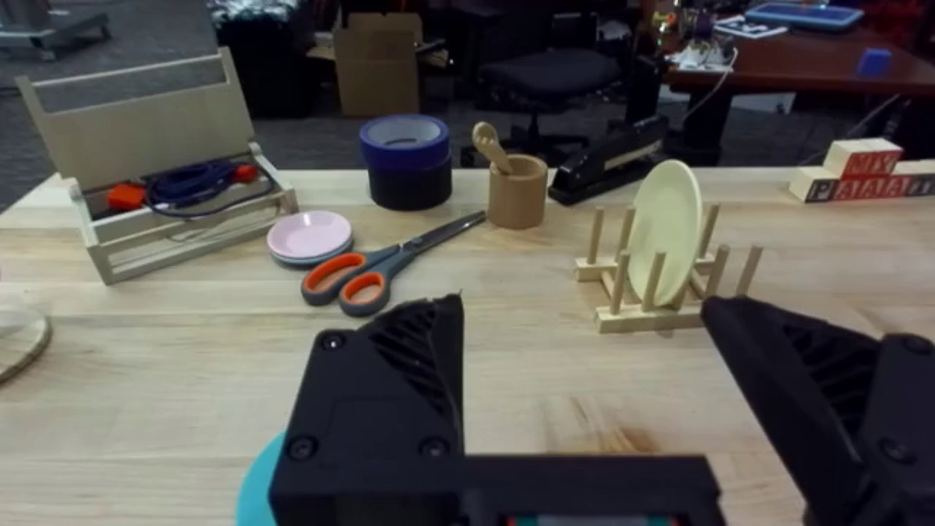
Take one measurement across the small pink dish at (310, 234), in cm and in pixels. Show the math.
True size ≈ 7.9 cm
Edge pixels: (268, 234), (351, 234)
Size in the image = 351 - 268 = 83 px
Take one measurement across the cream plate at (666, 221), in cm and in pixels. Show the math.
True size ≈ 11.0 cm
Edge pixels: (657, 304), (672, 160)
Size in the image = √((672 - 657)² + (304 - 160)²) = 145 px
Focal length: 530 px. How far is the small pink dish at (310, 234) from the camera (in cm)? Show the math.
Depth = focal length · true size / size in the image = 530 · 7.9 / 83 = 50.4 cm
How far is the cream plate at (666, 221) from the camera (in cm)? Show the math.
Depth = focal length · true size / size in the image = 530 · 11.0 / 145 = 40.2 cm
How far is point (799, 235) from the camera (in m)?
0.535
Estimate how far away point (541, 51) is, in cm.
228.5
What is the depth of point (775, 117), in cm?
287.8
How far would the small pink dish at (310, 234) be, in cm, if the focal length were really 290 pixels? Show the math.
Depth = focal length · true size / size in the image = 290 · 7.9 / 83 = 27.6 cm
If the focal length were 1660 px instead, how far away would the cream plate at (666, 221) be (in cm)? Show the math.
Depth = focal length · true size / size in the image = 1660 · 11.0 / 145 = 125.9 cm
